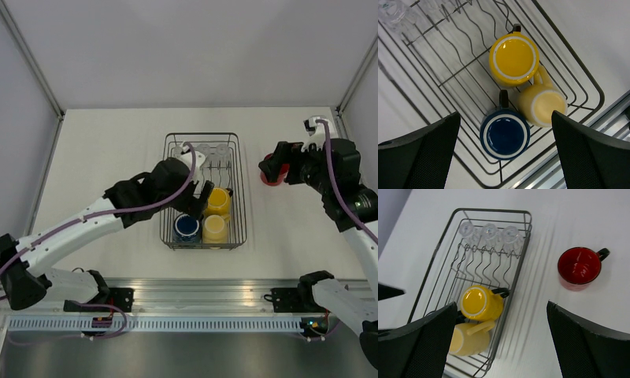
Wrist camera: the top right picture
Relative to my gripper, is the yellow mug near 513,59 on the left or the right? I'd say right.
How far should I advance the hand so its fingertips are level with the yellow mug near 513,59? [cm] Something like 12.1 centimeters.
